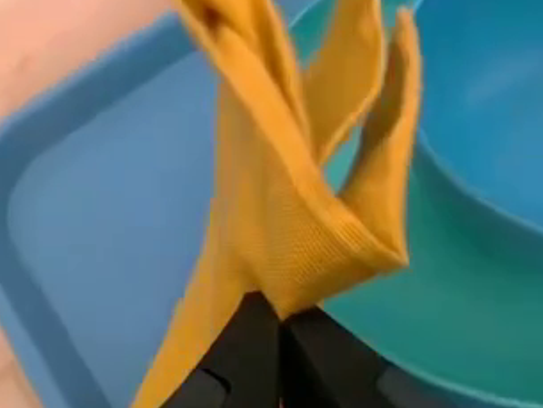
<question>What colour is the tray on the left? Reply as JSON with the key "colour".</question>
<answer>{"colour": "blue"}</answer>
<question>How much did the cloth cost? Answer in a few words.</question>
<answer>Can't tell from the photo.</answer>
<question>Which sits in front relative to the camera, the spot at 22,328 or the napkin @ 285,280?</question>
<answer>The napkin @ 285,280</answer>
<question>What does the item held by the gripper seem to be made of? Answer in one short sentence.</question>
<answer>It seems to be made of woven fabric.</answer>
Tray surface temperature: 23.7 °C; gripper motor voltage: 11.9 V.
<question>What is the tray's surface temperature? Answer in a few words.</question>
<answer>23.7 °C</answer>
